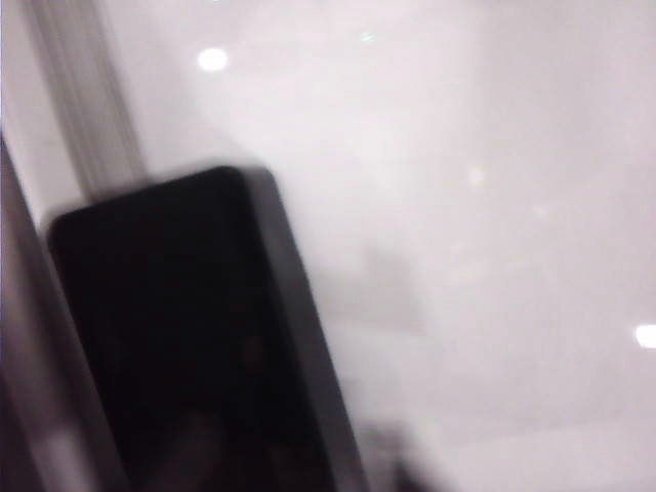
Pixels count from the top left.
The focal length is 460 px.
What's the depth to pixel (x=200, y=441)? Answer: It's 4.2 in away.
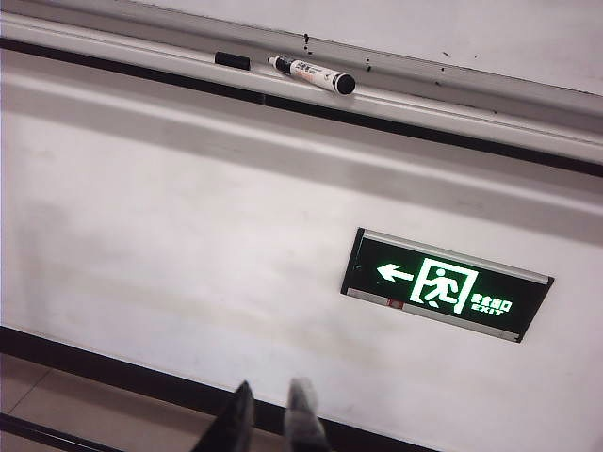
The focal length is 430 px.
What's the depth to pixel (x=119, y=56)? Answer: It's 15.6 in away.
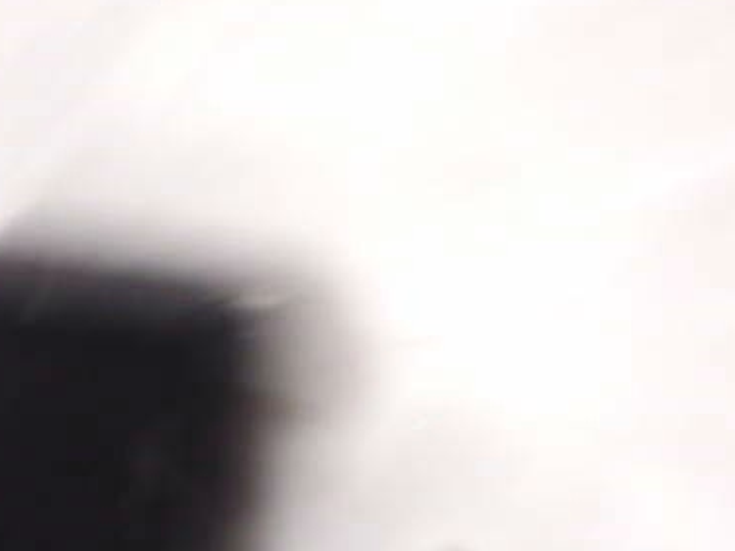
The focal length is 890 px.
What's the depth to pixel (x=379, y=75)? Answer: It's 5.7 in away.
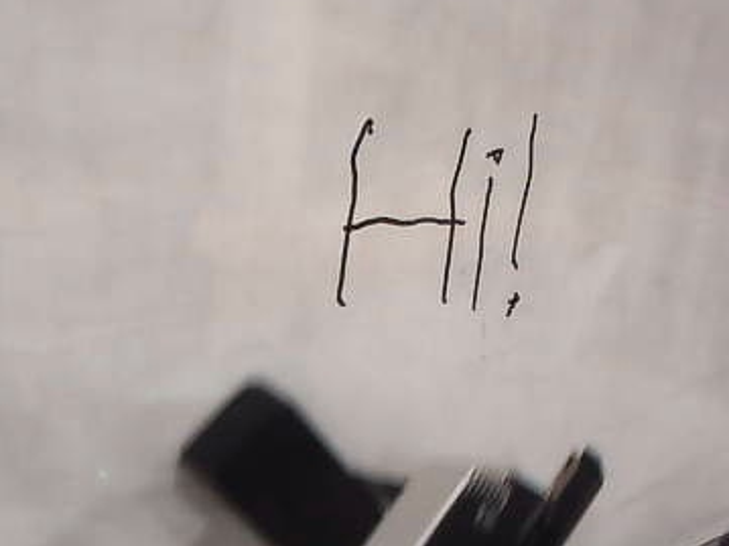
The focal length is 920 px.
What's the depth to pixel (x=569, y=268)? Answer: It's 20.9 in away.
